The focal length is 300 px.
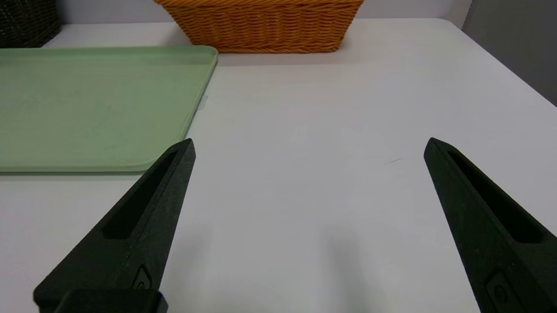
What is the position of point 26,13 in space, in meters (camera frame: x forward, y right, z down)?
(0.462, -0.384, -0.218)

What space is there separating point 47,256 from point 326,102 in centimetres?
28.8

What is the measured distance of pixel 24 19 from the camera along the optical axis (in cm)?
46.0

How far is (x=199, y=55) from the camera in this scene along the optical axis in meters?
0.449

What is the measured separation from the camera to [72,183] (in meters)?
0.258

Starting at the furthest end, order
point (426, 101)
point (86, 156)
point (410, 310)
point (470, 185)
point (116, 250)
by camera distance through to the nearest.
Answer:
point (426, 101) → point (86, 156) → point (410, 310) → point (470, 185) → point (116, 250)

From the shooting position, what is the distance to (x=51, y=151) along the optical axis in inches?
11.50

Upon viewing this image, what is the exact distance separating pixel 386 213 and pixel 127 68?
1.283 ft

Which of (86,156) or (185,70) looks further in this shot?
(185,70)

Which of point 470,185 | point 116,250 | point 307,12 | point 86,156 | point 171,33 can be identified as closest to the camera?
point 116,250

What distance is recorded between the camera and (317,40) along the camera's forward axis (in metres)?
0.435

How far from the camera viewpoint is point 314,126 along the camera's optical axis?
31.0 cm

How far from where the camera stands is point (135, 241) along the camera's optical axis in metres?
0.071

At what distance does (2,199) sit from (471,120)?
1.449 feet

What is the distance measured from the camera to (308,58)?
0.440m

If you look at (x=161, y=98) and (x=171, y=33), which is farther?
(x=171, y=33)

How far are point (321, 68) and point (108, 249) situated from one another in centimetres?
38.5

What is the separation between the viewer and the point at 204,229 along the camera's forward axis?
218 millimetres

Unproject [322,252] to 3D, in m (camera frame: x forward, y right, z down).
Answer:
(0.201, 0.030, 0.065)

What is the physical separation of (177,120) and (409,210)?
0.804ft

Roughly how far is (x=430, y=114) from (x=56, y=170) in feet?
1.216

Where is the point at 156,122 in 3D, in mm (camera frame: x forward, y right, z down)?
(324, -131, -37)
